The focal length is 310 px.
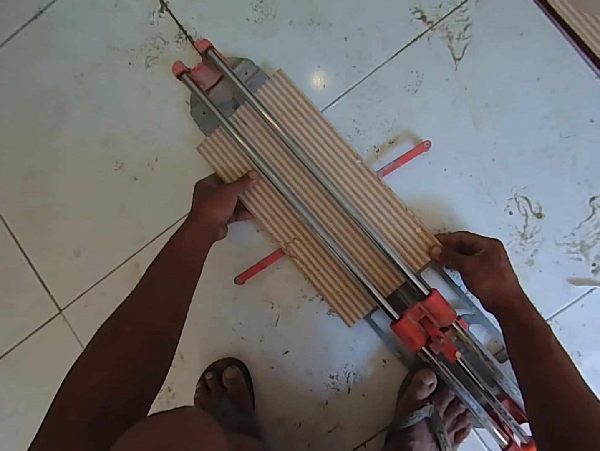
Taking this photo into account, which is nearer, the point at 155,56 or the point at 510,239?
the point at 510,239

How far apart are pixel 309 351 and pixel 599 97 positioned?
629 millimetres

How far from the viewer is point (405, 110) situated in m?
0.507

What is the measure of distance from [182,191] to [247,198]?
6.62 inches

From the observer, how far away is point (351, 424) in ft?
1.728

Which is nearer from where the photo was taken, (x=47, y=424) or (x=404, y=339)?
(x=47, y=424)

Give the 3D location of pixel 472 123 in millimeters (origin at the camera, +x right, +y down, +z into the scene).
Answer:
(289, -170, 486)

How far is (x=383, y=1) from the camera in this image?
508mm

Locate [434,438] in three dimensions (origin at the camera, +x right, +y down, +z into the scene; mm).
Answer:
(202, 316, 453)

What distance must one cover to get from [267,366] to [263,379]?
0.025 meters

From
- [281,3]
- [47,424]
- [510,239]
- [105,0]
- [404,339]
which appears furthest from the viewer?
[105,0]

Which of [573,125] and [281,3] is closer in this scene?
[573,125]

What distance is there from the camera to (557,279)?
0.468m

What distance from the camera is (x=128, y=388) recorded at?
0.334 metres

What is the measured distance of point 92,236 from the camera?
60.7 centimetres

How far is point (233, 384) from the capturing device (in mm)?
534

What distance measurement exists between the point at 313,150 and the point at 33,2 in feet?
2.087

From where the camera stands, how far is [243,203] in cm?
52.2

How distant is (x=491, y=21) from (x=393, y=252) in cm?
41.8

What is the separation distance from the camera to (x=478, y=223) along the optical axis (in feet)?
1.600

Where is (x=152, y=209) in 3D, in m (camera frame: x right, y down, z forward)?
(-0.274, -0.031, 0.599)

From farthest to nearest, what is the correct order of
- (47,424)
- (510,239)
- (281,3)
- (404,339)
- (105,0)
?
(105,0) → (281,3) → (510,239) → (404,339) → (47,424)

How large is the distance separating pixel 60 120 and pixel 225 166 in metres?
0.362
